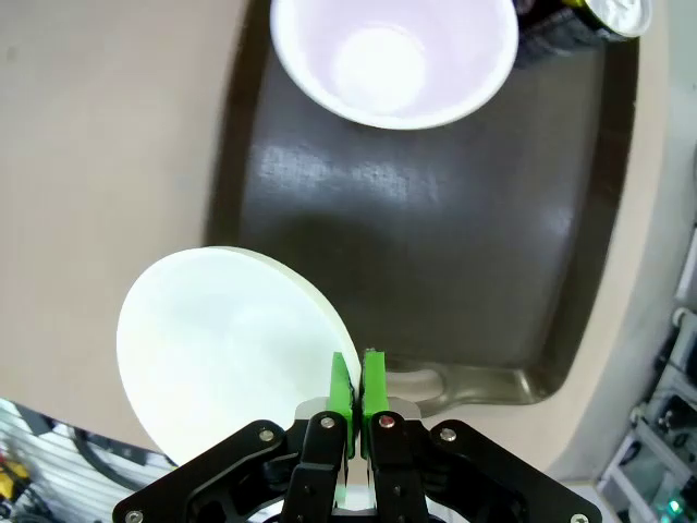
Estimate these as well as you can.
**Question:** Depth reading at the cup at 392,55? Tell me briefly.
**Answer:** Around 23.1 centimetres.

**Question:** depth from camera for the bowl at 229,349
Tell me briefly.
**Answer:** Around 17.5 centimetres.

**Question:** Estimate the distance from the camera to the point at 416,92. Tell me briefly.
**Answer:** Somewhere near 23.6 centimetres.

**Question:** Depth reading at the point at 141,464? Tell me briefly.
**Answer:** Approximately 48.6 centimetres.

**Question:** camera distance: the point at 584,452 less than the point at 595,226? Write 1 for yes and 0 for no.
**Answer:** 0

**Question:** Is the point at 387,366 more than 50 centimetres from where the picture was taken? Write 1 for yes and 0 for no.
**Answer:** 0

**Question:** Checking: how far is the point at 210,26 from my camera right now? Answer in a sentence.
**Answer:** The point at 210,26 sits about 22.8 centimetres away.

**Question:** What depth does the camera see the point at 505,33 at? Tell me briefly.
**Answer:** 13.3 centimetres.

